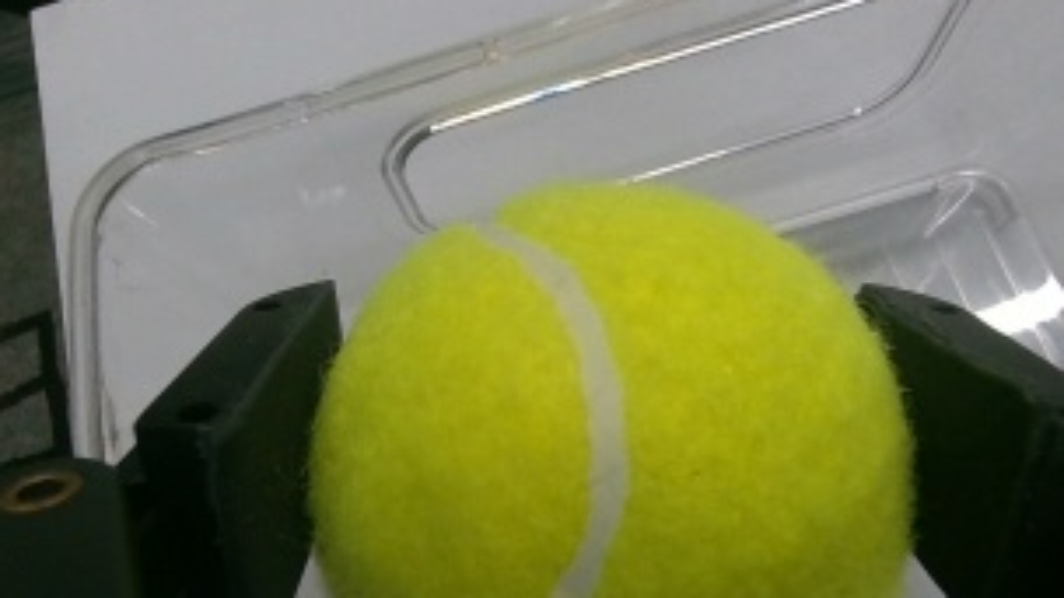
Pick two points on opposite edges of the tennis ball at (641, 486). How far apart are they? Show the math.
True size ≈ 6.9 cm
Opposite edges: (313, 486), (911, 486)
Size in the image = 911 - 313 = 598 px
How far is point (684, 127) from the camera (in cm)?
17.1
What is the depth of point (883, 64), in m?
0.171
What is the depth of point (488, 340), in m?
0.077
